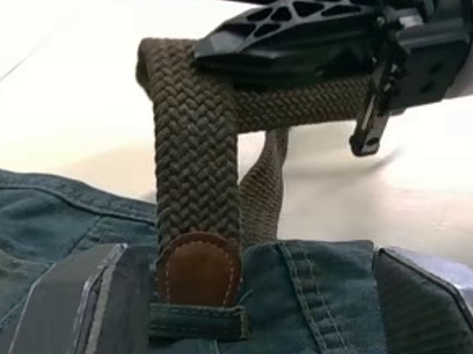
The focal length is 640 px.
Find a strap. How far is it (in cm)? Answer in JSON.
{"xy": [201, 115], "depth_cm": 24.0}
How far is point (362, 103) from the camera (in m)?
0.282
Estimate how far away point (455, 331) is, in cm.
7.0
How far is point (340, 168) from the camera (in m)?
0.414
